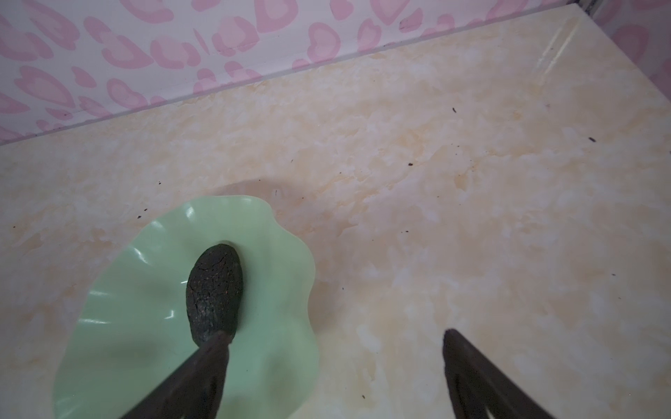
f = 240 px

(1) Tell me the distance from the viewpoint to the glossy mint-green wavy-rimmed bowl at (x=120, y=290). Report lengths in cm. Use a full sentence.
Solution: The glossy mint-green wavy-rimmed bowl at (x=120, y=290) lies at roughly 22.9 cm from the camera.
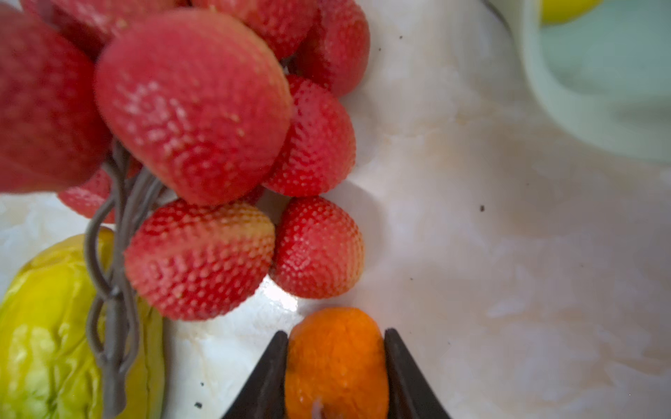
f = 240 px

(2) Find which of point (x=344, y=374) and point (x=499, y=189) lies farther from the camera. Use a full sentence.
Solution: Of point (x=344, y=374) and point (x=499, y=189), the more remote from the camera is point (x=499, y=189).
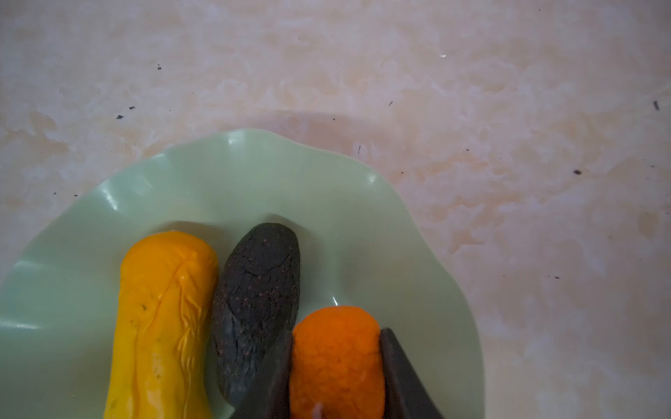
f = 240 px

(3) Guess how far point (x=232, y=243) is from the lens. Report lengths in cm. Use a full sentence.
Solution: Looking through the camera, point (x=232, y=243) is about 15.6 cm away.
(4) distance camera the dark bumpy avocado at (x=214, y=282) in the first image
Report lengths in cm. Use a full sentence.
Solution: The range from the camera to the dark bumpy avocado at (x=214, y=282) in the first image is 21.8 cm.
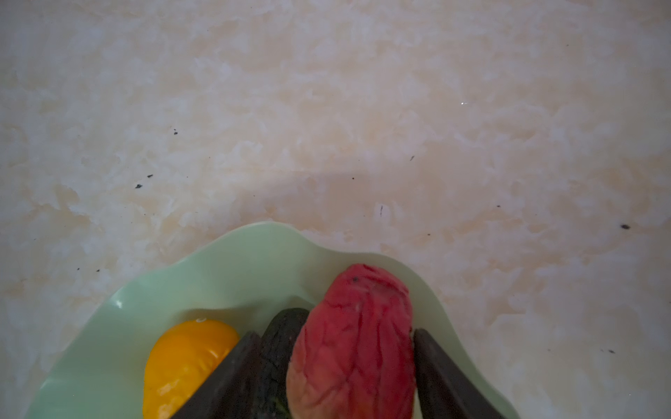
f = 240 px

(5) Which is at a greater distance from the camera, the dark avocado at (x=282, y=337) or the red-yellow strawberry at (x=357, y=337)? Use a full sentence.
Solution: Given the dark avocado at (x=282, y=337) and the red-yellow strawberry at (x=357, y=337), the farther one from the lens is the dark avocado.
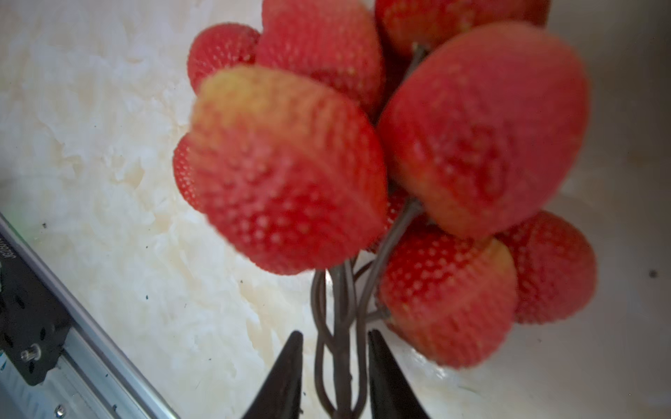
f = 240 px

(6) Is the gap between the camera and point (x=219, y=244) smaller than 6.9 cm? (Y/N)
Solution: N
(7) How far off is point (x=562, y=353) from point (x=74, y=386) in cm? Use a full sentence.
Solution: The Euclidean distance from point (x=74, y=386) to point (x=562, y=353) measures 33.3 cm.
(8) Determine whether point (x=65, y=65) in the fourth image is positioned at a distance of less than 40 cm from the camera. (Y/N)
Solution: Y
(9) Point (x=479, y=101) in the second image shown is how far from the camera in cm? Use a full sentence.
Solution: Relative to the camera, point (x=479, y=101) in the second image shown sits at a depth of 10.9 cm.
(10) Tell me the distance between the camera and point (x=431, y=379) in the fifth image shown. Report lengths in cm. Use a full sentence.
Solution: The estimated depth of point (x=431, y=379) in the fifth image shown from the camera is 11.2 cm.
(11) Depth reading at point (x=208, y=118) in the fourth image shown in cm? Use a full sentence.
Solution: The distance from the camera to point (x=208, y=118) in the fourth image shown is 20.8 cm.
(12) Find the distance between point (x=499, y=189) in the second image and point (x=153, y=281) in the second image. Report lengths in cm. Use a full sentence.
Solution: The Euclidean distance from point (x=499, y=189) in the second image to point (x=153, y=281) in the second image measures 13.3 cm.
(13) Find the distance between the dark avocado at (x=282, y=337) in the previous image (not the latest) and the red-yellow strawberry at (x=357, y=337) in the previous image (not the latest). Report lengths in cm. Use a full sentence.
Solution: The red-yellow strawberry at (x=357, y=337) in the previous image (not the latest) lies at a distance from the dark avocado at (x=282, y=337) in the previous image (not the latest) of about 5.8 cm.
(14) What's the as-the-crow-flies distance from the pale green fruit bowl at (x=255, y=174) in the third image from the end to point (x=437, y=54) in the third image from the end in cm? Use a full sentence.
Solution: Between the pale green fruit bowl at (x=255, y=174) in the third image from the end and point (x=437, y=54) in the third image from the end, the distance is 19.1 cm.
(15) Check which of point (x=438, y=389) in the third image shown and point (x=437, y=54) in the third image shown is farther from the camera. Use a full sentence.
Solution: When point (x=438, y=389) in the third image shown and point (x=437, y=54) in the third image shown are compared by camera distance, the farther is point (x=437, y=54) in the third image shown.
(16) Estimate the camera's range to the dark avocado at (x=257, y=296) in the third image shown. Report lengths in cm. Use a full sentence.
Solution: The dark avocado at (x=257, y=296) in the third image shown lies at roughly 11.9 cm from the camera.
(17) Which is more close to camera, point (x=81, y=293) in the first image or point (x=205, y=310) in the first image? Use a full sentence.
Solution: Looking at point (x=81, y=293) in the first image and point (x=205, y=310) in the first image, what sits nearer the lens is point (x=205, y=310) in the first image.
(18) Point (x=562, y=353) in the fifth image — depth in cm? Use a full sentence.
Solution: Point (x=562, y=353) in the fifth image is at a depth of 9.7 cm.
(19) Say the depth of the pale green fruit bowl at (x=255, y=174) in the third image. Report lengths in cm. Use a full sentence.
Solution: The pale green fruit bowl at (x=255, y=174) in the third image appears at a camera distance of 13.2 cm.
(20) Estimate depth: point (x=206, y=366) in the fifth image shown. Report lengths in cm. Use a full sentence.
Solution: The distance between the camera and point (x=206, y=366) in the fifth image shown comes out to 15.3 cm.
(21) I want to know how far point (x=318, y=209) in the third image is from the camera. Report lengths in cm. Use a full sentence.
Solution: The camera depth at point (x=318, y=209) in the third image is 13.6 cm.
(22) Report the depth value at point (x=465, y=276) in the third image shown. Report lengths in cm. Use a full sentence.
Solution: Point (x=465, y=276) in the third image shown has a depth from the camera of 16.8 cm.
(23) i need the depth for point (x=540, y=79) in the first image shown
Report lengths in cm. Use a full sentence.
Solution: The z-distance from the camera to point (x=540, y=79) in the first image shown is 30.3 cm.
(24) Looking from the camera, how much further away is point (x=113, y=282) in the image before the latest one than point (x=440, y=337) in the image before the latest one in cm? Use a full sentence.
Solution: The distance from the camera to point (x=113, y=282) in the image before the latest one exceeds that to point (x=440, y=337) in the image before the latest one by 7.7 cm.
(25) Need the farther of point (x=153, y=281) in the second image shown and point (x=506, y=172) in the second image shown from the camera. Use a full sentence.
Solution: Given point (x=153, y=281) in the second image shown and point (x=506, y=172) in the second image shown, the farther one from the lens is point (x=506, y=172) in the second image shown.
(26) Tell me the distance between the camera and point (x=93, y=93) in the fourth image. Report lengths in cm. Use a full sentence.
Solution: Point (x=93, y=93) in the fourth image appears at a camera distance of 22.1 cm.
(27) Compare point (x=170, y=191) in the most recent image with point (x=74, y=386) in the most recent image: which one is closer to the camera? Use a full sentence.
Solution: Comparing point (x=170, y=191) in the most recent image with point (x=74, y=386) in the most recent image, the nearer to the camera is point (x=170, y=191) in the most recent image.
